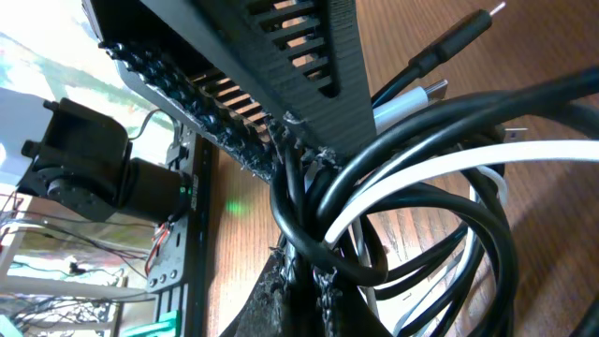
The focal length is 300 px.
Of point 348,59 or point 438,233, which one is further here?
point 438,233

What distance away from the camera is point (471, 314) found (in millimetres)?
156

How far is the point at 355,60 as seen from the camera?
0.243ft

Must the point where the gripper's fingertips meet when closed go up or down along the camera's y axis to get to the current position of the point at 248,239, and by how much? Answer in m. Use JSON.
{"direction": "down", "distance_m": 0.034}

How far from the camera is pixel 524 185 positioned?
162 mm

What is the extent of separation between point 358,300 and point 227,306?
0.244 meters

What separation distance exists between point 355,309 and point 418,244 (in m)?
0.138

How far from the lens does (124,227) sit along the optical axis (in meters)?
1.418

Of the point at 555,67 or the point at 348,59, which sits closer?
the point at 348,59

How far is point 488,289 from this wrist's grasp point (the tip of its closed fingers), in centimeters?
12.0

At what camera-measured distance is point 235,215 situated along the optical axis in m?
0.319

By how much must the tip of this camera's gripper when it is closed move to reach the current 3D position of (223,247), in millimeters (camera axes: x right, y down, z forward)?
(-76, 48, 217)

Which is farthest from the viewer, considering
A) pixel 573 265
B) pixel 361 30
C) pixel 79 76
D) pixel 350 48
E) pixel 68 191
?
pixel 79 76

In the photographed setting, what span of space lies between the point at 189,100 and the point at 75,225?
4.925 ft

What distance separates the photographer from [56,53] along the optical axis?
0.811 m

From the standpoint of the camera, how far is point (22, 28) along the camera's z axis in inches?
29.55

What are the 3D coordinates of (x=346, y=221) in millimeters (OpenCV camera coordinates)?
(12, 13, 75)

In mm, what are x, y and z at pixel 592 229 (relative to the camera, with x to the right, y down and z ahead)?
(136, 29, 138)

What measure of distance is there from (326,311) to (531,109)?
0.063 metres

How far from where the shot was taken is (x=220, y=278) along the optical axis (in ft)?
0.978

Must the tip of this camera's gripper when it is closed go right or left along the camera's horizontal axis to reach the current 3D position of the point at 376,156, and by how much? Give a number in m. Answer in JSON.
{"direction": "right", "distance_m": 0.020}

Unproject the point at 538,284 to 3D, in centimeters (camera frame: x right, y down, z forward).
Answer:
(11.6, 5.6, 14.4)

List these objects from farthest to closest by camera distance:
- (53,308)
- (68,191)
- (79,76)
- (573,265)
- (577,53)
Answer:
(53,308)
(79,76)
(68,191)
(577,53)
(573,265)

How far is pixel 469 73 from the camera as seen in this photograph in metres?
0.205

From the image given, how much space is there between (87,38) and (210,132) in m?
0.911

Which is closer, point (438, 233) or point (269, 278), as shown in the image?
point (269, 278)

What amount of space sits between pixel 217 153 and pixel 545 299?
0.340 meters
